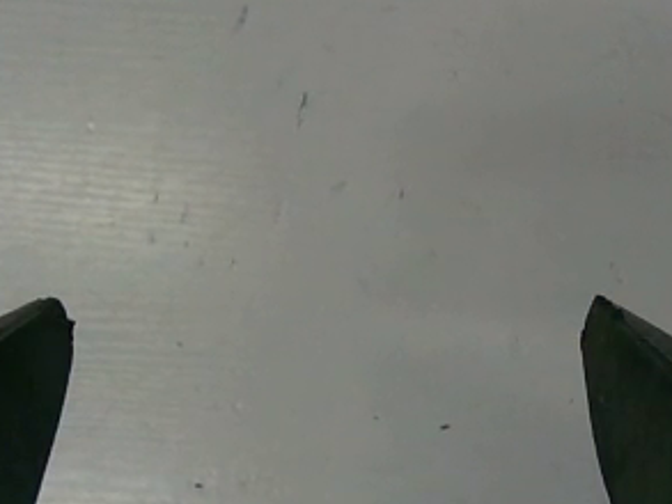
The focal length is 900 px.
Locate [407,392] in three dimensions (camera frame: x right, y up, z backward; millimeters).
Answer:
(23, -44, -287)

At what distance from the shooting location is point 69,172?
302mm

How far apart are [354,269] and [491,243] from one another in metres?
0.045

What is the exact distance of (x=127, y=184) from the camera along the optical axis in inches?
11.79

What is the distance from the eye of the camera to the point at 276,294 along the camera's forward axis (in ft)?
0.961

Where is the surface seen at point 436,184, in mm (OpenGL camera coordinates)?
(32, 22, -288)

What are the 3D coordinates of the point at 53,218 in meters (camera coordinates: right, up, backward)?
(-0.094, 0.011, -0.302)

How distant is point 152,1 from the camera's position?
11.82 inches

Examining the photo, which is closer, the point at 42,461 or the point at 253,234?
the point at 42,461

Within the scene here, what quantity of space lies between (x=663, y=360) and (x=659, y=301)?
0.174m

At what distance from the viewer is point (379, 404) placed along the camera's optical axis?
28.8 centimetres

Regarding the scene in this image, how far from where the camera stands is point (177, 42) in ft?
0.981

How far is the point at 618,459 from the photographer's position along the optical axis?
13.4 centimetres

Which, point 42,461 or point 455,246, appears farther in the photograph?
point 455,246

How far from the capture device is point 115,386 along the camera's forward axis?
29.8 centimetres

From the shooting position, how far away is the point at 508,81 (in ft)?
0.940

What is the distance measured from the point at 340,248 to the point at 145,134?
0.247 ft

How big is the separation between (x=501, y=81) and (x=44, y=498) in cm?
20.1

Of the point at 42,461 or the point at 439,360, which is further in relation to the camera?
the point at 439,360

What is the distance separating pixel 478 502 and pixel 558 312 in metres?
0.065

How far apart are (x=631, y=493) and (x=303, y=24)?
207 millimetres
